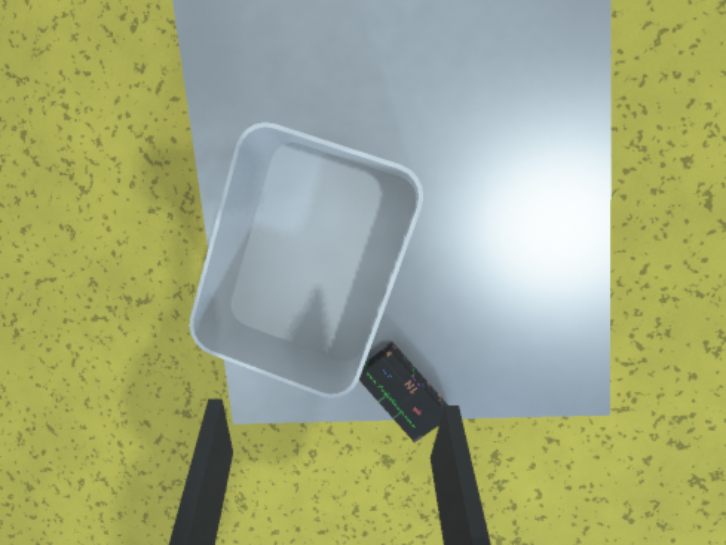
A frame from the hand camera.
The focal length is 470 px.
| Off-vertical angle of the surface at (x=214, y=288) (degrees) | 0° |
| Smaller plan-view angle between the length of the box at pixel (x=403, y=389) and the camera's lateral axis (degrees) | 49° |
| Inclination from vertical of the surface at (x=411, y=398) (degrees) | 90° |
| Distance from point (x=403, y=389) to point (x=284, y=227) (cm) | 12 centimeters |
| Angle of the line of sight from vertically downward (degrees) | 9° |
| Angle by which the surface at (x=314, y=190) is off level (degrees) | 0° |
